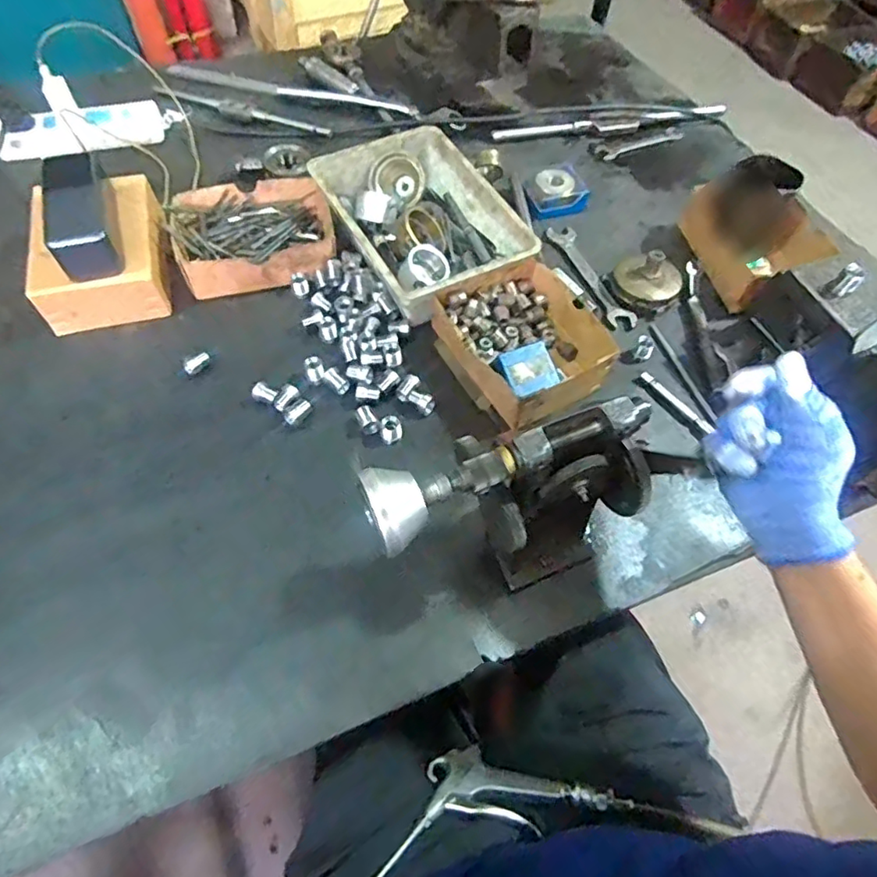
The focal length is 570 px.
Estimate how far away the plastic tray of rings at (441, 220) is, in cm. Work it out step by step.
Opposite edges: (322, 154), (427, 322)
Actual size across the line of sight: about 22.7 cm
Size in pixels = sqrt((427 - 322)^2 + (322 - 154)^2) = 198 px
Depth = focal length * actual size / size in pixels = 570 * 22.7 / 198 = 65.3 cm
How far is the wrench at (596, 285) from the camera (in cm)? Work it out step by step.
Opposite edges: (552, 228), (629, 331)
Actual size across the line of sight: about 15.3 cm
Size in pixels = sqrt((629 - 552)^2 + (331 - 228)^2) = 129 px
Depth = focal length * actual size / size in pixels = 570 * 15.3 / 129 = 67.6 cm
